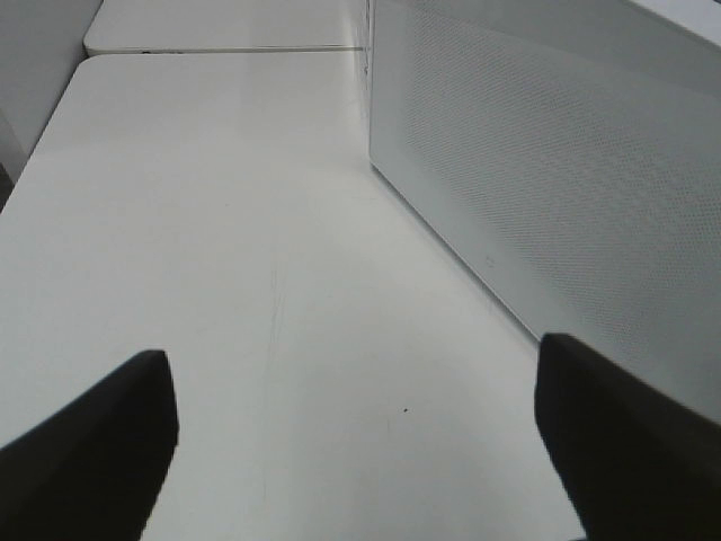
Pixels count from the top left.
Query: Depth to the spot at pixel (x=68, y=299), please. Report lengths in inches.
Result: Around 18 in.
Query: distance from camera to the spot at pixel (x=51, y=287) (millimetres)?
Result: Around 456 mm.
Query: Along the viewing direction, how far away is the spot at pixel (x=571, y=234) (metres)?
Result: Around 0.34 m.
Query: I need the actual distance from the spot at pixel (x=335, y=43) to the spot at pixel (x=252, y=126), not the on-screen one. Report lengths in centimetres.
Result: Around 19 cm.
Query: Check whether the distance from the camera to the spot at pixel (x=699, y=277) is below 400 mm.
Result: Yep.
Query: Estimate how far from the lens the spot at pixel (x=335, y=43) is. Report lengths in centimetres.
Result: Around 71 cm.
